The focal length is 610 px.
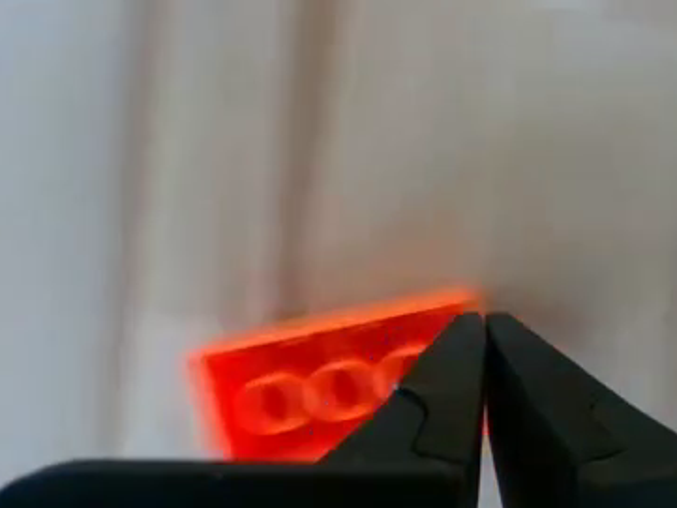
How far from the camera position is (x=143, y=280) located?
0.541 feet

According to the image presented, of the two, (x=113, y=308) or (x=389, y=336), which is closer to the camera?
(x=389, y=336)

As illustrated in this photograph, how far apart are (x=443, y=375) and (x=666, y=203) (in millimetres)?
89

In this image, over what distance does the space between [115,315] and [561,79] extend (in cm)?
12.7

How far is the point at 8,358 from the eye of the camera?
175 millimetres

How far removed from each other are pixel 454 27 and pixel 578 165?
0.044 m

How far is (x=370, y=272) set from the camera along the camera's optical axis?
0.152 m

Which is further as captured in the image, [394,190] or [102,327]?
[102,327]

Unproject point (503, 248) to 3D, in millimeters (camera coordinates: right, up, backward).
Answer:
(40, 1, -144)

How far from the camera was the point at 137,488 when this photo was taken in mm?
38

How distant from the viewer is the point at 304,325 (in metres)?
0.157

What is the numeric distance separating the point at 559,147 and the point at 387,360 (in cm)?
6.4

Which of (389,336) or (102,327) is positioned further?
(102,327)

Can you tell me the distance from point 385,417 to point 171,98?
11.6cm

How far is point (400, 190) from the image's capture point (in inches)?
5.82

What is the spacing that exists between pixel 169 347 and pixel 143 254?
0.082 ft

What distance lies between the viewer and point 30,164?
0.168 m

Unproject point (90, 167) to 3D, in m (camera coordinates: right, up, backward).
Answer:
(-0.061, 0.022, -0.165)

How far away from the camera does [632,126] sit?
5.26 inches

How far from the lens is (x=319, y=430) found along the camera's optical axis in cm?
13.5

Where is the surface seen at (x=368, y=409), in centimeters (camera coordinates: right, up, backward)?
(0.7, -3.3, -13.2)
